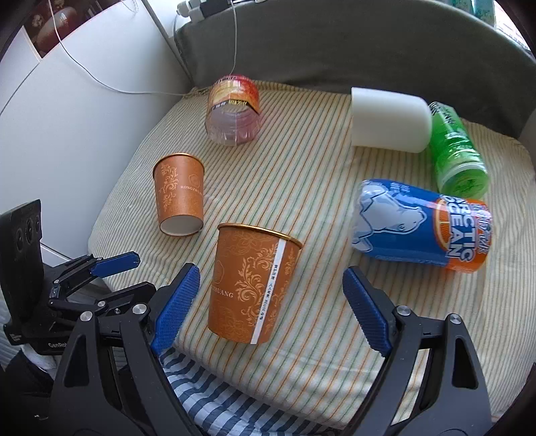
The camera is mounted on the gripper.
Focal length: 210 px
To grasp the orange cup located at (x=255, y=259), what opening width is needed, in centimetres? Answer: ~5.5 cm.
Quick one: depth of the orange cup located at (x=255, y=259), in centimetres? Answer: ~13.6 cm.
